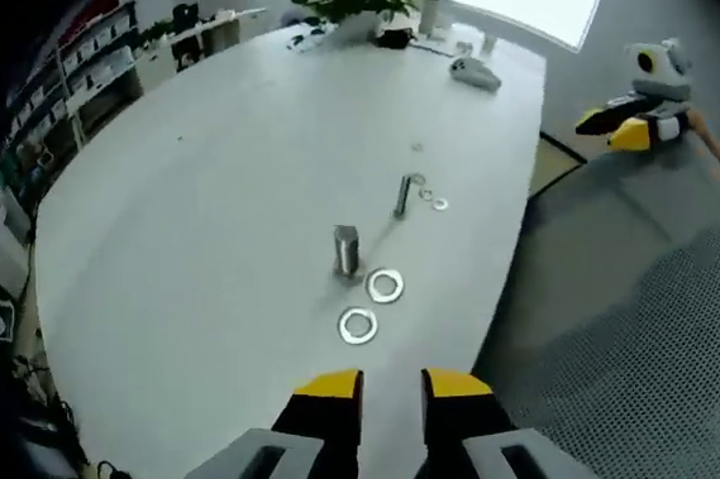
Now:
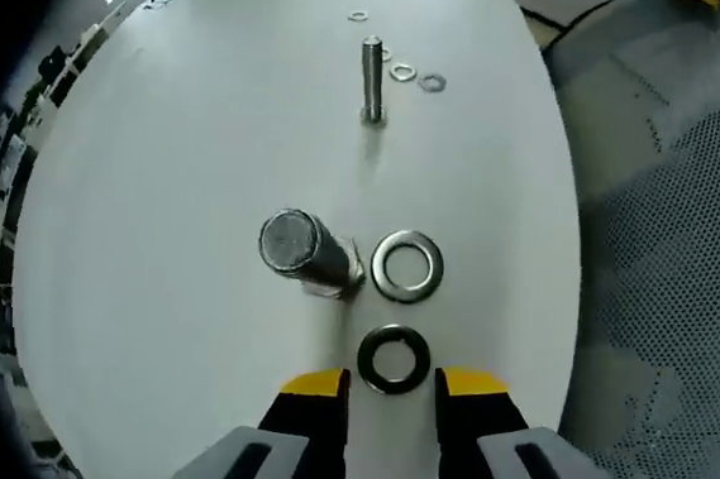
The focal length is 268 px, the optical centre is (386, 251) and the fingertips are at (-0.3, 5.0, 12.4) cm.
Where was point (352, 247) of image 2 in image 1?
[362, 264]
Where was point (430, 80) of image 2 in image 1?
[439, 203]
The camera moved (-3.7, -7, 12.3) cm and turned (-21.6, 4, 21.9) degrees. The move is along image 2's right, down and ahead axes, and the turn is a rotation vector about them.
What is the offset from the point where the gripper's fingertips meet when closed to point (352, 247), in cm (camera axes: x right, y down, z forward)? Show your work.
In image 1: (362, 264)
Lens distortion: small
Without the rotation = (362, 264) rotated by (21.6, -4, -21.9) degrees = (329, 174)
Disparity in y = 174 − 247 = -73 px
Pixels from centre = 174 − 251 = -77 px
Depth = (focal length × move down − pixels from centre × move ahead) / disparity = (268 × (-7) − (-77) × 12.3) / (-73) = (-1876 − (-947.1)) / (-73) = -928.9 / (-73) = 12.7 cm
Right of the camera = (x − centre x) × depth / focal length = (352 − 386) × 12.7 / 268 = -1.6 cm
Down from the camera = (y − centre y) × depth / focal length = (247 − 251) × 12.7 / 268 = -0.2 cm
From the fingertips = (right, down, depth) − fingertips = (-1.6, -0.2, 12.7) − (-0.3, 5.0, 12.4) = (-1.3, -5.2, 0.3) cm
If I closed now, would that point be between the fingertips? no
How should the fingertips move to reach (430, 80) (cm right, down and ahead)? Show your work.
In image 1: (439, 203)
Lens distortion: too large to triangulate
Depth by eye ≈ 16.7 cm
Right of the camera ≈ 3.3 cm
Down from the camera ≈ -12.7 cm
From the fingertips = (right, down, depth) − fingertips = (3.3, -12.7, 16.7) − (-0.3, 5.0, 12.4) = (3.6, -17.7, 4.3) cm
If I closed now, would that point be between the fingertips? no
